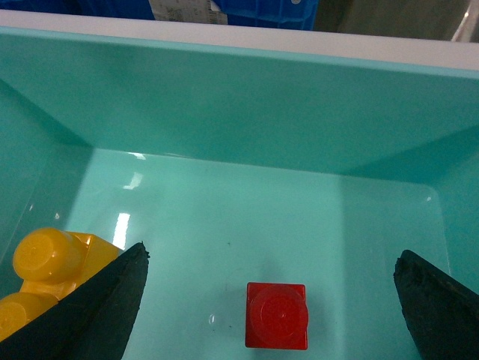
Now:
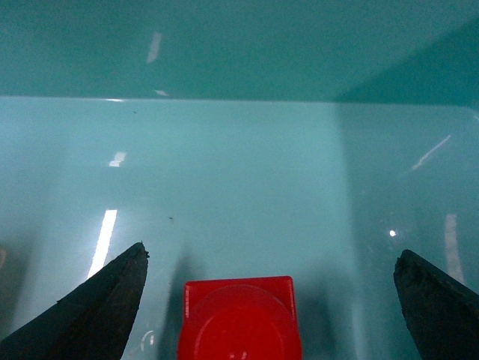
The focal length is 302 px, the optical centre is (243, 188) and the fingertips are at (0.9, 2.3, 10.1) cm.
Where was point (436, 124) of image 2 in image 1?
[406, 194]
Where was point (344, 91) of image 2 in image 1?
[347, 169]
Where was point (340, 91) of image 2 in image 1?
[344, 168]
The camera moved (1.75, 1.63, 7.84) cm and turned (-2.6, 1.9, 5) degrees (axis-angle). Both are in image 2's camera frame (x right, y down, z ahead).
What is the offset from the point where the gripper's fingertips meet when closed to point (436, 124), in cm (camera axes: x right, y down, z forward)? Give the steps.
Match in image 1: (406, 194)
Lens distortion: small
Corrected for the turn = (406, 194) rotated by (2.6, -1.9, -5) degrees = (393, 167)
Disparity in x = 393 − 436 = -43 px
Pixels from centre = 393 − 243 = 150 px
Depth = (focal length × move right − pixels from centre × move ahead) ÷ disparity = (302 × 1.75 − 150 × 7.84) ÷ (-43) = (528.5 − 1176) ÷ (-43) = -647.5 ÷ (-43) = 15.1 cm
Right of the camera ≈ 9.8 cm
Down from the camera ≈ -3.3 cm
From the fingertips = (right, down, depth) − fingertips = (9.8, -3.3, 15.1) − (0.9, 2.3, 10.1) = (8.9, -5.6, 5.0) cm
Between the fingers? no
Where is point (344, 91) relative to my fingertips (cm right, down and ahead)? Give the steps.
Match in image 1: (347, 169)
Lens distortion: small
Corrected for the turn = (347, 169) rotated by (2.6, -1.9, -5) degrees = (334, 147)
Disparity in y = 147 − 91 = 56 px
Pixels from centre = 147 − 188 = -41 px
Depth = (focal length × move down − pixels from centre × move ahead) ÷ disparity = (302 × 1.63 − (-41) × 7.84) ÷ 56 = (492.26 − (-321.44)) ÷ 56 = 813.7 ÷ 56 = 14.5 cm
Right of the camera = (x − centre x) × depth ÷ focal length = (344 − 243) × 14.5 ÷ 302 = 4.8 cm
Down from the camera = (y − centre y) × depth ÷ focal length = (91 − 188) × 14.5 ÷ 302 = -4.7 cm
From the fingertips = (right, down, depth) − fingertips = (4.8, -4.7, 14.5) − (0.9, 2.3, 10.1) = (3.9, -7.0, 4.4) cm
Between the fingers? no
